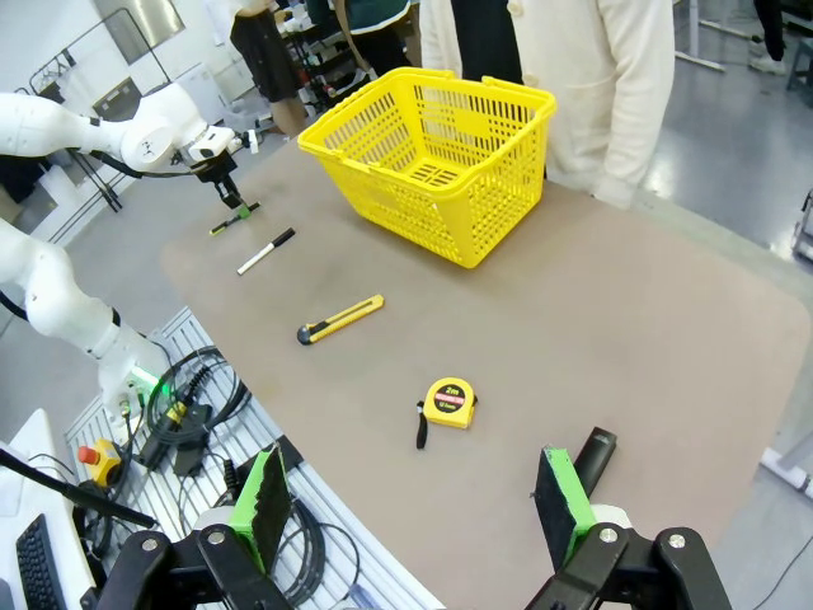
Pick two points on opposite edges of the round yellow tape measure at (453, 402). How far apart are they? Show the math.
True size ~ 7.5 cm
Edges: (419, 419), (474, 393)
Size in pixels = sqrt((474 - 419)**2 + (419 - 393)**2) = 61 px
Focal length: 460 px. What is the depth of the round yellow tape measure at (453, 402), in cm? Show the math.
Depth = focal length * true size / size in pixels = 460 * 7.5 / 61 = 56.6 cm
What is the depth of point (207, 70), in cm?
379.5
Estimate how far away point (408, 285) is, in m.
0.705
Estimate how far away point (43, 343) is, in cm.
272.1
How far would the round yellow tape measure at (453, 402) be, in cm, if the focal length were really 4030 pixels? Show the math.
Depth = focal length * true size / size in pixels = 4030 * 7.5 / 61 = 495.5 cm
